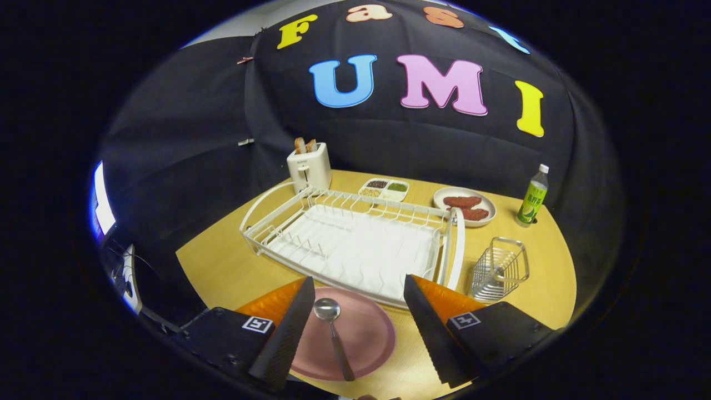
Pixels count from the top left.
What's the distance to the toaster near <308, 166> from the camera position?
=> It's roughly 20.3 inches from the lens.
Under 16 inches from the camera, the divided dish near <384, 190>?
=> no
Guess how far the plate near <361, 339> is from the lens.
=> Maybe 7.5 inches.
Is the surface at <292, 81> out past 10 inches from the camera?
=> yes
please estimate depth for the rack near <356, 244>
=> Close to 15.4 inches.
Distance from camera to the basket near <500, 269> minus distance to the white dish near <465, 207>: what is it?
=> Something like -9.3 inches.
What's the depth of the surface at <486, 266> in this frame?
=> Its depth is about 8.6 inches.
